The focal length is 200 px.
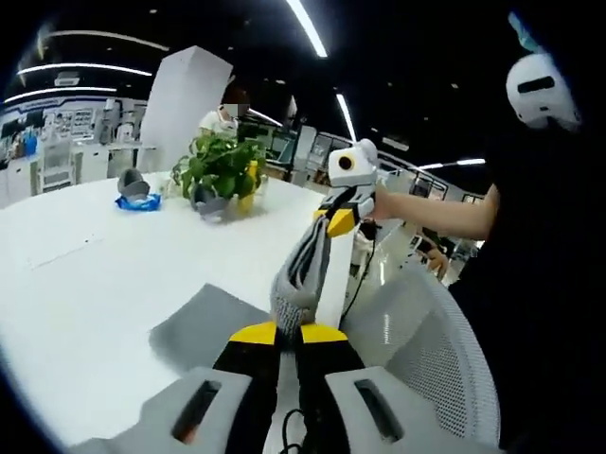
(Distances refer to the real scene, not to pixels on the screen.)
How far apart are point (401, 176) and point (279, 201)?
530.4 cm

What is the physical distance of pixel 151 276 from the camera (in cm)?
31.1

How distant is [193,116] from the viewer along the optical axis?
8.911 ft

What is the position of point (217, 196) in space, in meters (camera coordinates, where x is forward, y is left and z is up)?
(0.662, 0.276, 0.118)

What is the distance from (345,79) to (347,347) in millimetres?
4074

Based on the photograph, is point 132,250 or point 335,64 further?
point 335,64

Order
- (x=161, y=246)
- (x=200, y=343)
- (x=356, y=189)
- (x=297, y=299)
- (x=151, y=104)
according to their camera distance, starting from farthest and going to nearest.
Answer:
(x=151, y=104), (x=161, y=246), (x=356, y=189), (x=200, y=343), (x=297, y=299)

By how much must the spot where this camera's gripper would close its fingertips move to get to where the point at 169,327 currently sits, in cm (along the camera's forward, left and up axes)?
(10.8, 19.0, -9.9)

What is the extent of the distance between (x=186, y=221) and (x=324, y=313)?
0.487 meters

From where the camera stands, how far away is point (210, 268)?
0.410 meters

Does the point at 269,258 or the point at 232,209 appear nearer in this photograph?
the point at 269,258

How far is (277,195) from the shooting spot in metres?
1.240

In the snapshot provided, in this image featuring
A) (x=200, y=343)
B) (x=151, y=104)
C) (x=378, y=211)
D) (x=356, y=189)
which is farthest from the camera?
(x=151, y=104)

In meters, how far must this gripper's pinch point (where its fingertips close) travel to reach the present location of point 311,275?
0.027

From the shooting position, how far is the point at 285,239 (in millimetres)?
671

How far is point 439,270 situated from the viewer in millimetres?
2089

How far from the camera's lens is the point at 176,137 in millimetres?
2613

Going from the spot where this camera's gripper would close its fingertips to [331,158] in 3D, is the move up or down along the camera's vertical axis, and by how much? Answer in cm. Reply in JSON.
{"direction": "up", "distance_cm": 17.0}

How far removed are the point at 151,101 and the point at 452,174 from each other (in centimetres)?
742.2

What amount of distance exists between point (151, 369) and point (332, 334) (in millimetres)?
251

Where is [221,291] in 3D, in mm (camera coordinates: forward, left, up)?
(353, 143, -119)

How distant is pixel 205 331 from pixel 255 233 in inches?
16.42

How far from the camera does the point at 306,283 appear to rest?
13.1 centimetres

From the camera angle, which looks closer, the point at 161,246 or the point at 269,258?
the point at 161,246

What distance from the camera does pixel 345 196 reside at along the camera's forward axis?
0.316 m

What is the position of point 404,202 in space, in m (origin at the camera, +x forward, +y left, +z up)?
(0.352, -0.216, 0.053)

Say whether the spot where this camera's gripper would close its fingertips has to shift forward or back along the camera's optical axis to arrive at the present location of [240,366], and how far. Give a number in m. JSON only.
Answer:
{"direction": "back", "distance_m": 0.063}
